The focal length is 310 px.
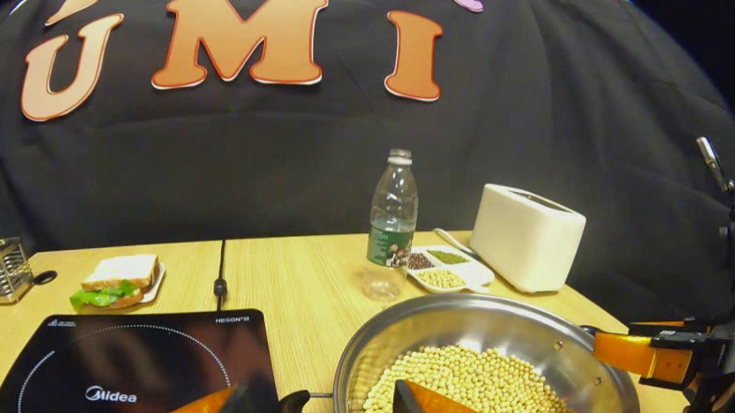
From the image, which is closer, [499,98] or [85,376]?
[85,376]

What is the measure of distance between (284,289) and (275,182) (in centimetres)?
30.9

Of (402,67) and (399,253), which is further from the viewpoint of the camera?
(402,67)

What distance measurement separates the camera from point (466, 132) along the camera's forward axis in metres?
0.74

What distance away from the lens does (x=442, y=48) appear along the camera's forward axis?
0.63 meters

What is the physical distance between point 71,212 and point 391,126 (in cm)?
80.4

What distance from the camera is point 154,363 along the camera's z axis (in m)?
0.17

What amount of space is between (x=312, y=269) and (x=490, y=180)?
0.57 m

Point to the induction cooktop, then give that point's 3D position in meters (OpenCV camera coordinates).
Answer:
(128, 385), at (-0.183, 0.153, 0.136)

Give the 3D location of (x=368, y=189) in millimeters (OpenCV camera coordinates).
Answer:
(3, -46, 714)

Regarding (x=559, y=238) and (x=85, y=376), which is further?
(x=559, y=238)

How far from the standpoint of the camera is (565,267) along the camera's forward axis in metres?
0.45

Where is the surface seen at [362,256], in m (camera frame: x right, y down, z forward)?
(-0.008, 0.109, 0.574)

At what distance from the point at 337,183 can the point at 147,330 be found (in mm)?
531

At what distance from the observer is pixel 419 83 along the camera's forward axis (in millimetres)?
658

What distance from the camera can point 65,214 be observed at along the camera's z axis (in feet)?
1.46

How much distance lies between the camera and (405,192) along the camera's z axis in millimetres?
387

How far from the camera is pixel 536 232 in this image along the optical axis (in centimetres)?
44.4
